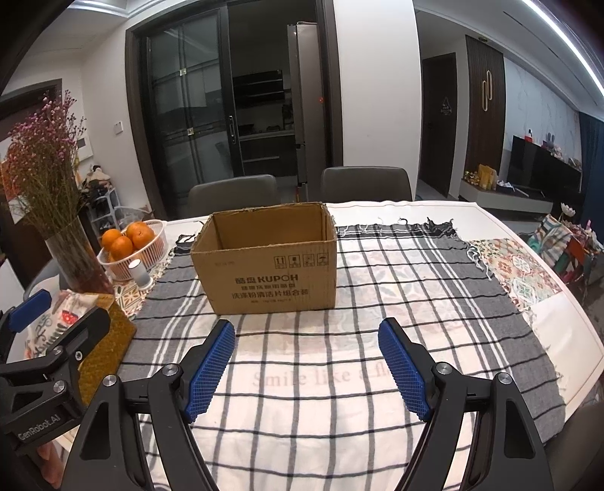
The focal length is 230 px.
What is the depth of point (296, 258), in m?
0.346
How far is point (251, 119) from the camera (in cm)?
316.2
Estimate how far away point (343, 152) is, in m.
1.454
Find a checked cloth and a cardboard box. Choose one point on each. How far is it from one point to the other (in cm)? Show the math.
Checked cloth: at (307, 409), depth ~ 27.2 cm
Cardboard box: at (256, 260), depth ~ 34.4 cm
Gap in the image plane ~ 21.8 cm
Depth gap = 34.4 - 27.2 = 7.2 cm
Total distance = sqrt(gap in the image plane**2 + depth gap**2) = sqrt(21.8**2 + 7.2**2) = 23.0 cm
